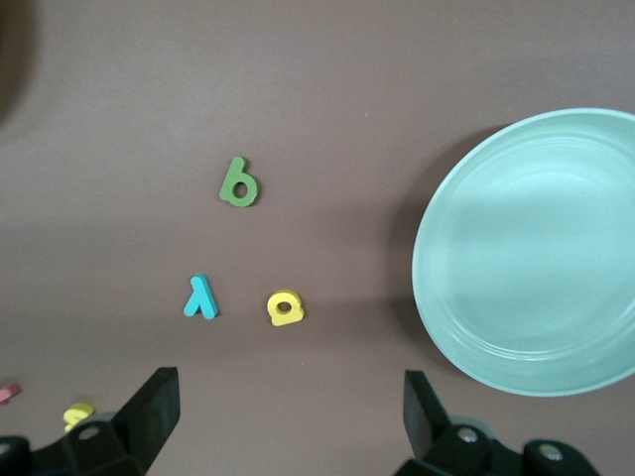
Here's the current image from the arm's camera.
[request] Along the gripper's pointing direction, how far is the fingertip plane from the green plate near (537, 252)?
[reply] 0.113 metres
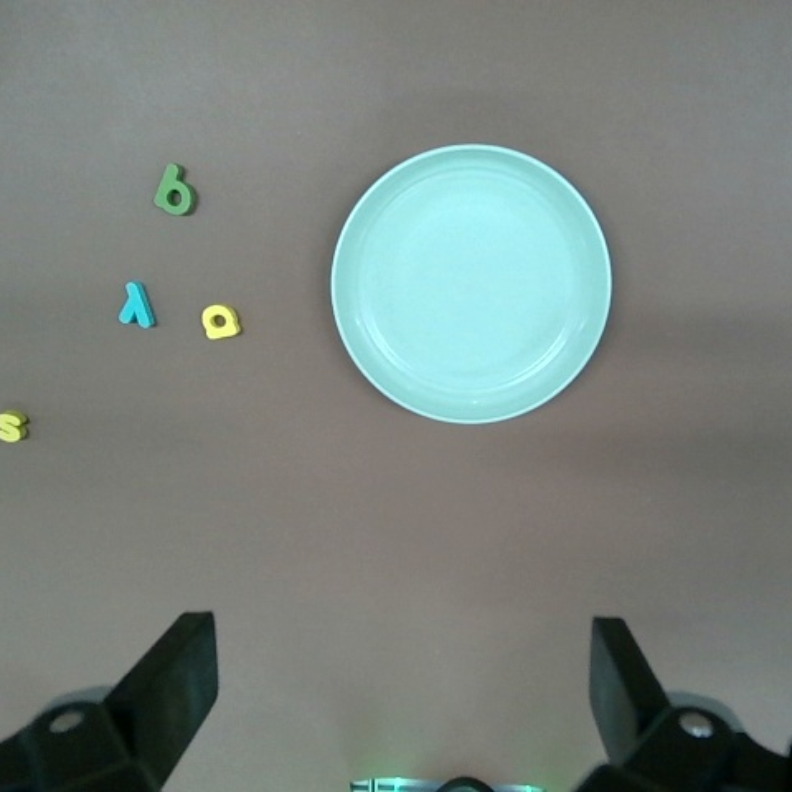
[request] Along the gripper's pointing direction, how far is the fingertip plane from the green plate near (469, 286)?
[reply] 0.324 metres
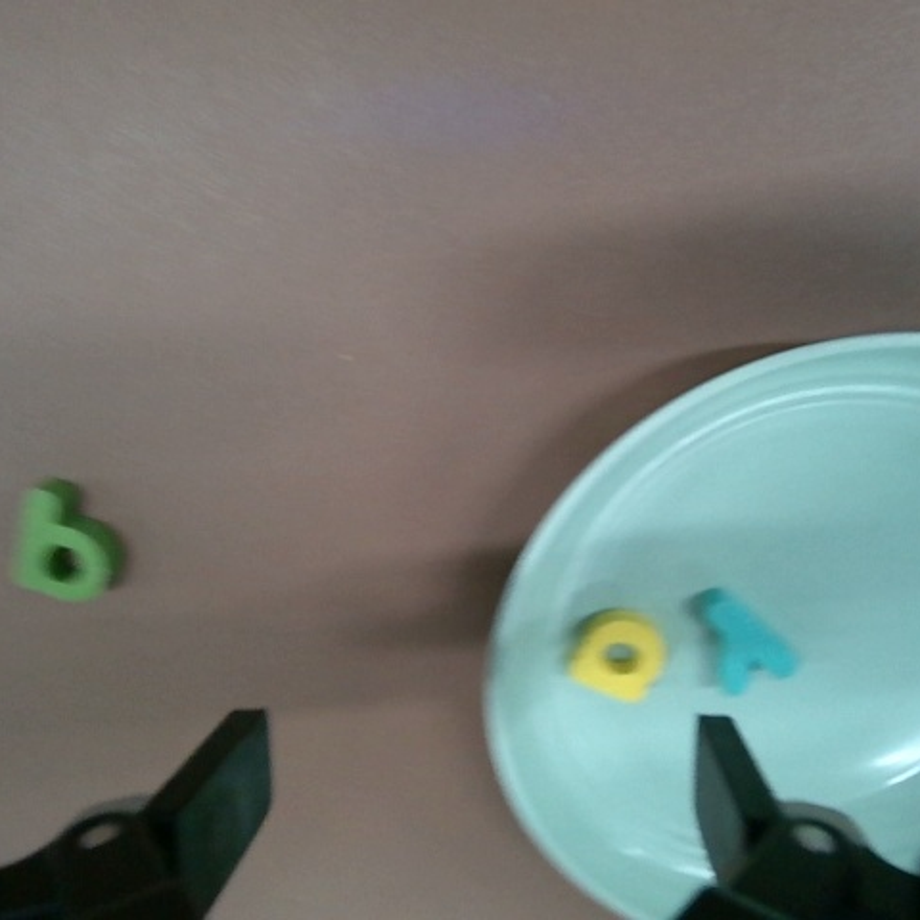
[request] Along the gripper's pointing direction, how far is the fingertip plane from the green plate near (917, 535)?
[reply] 0.049 metres
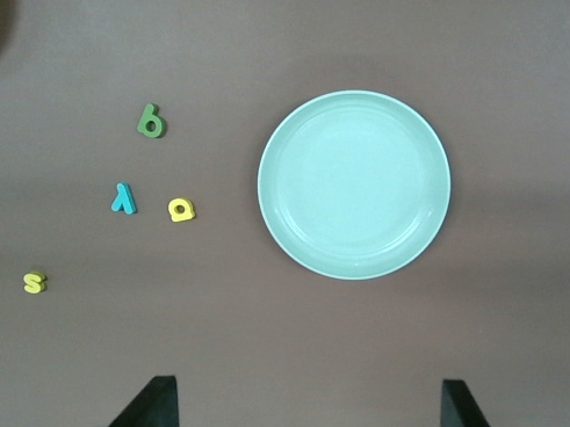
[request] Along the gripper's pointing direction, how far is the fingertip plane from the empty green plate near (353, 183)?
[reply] 0.330 metres
